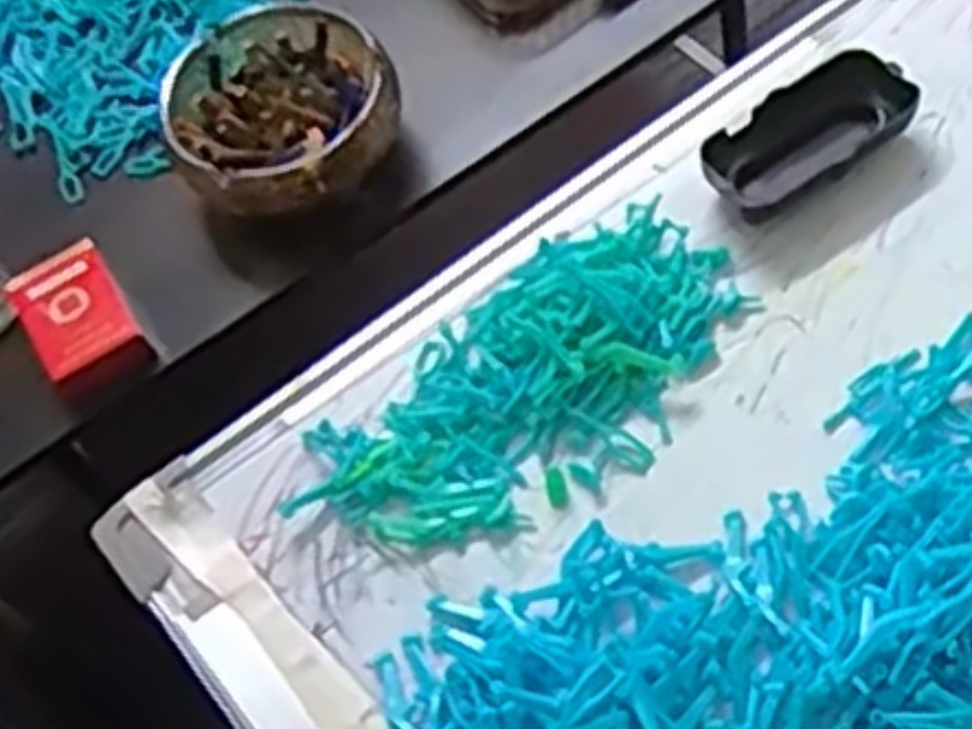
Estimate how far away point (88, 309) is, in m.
0.796
